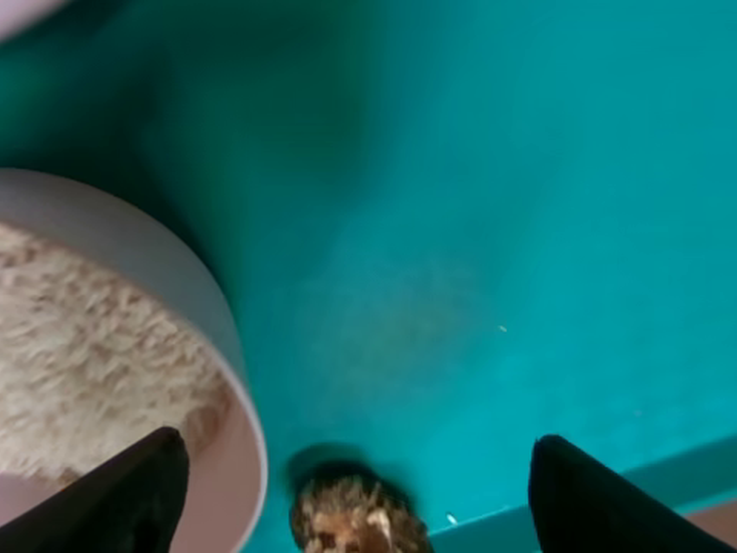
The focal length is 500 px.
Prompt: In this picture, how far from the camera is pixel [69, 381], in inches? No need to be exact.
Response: approximately 5 in

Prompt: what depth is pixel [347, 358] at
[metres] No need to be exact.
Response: approximately 0.16 m

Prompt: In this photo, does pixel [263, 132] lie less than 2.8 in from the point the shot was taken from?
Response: no

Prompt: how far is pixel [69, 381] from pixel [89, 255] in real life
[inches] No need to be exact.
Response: approximately 2 in

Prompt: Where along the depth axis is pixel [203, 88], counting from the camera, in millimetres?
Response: approximately 114 mm

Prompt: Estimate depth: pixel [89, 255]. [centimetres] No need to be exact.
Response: approximately 9 cm

